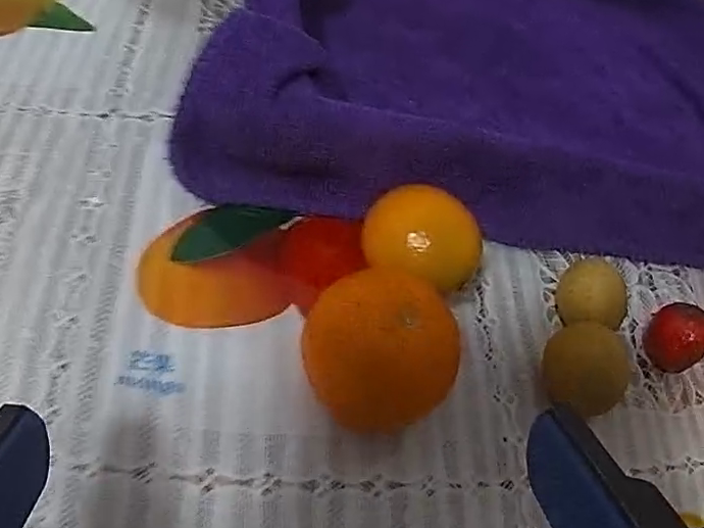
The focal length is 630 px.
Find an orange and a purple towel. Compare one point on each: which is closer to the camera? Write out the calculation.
Orange: pixel (376, 339), depth ≈ 14.1 cm
Purple towel: pixel (404, 39), depth ≈ 26.5 cm
Compare the depths: 14.1 < 26.5
Closer: orange
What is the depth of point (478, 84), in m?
0.256
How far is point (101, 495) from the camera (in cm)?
13.2
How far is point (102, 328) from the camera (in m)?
0.159
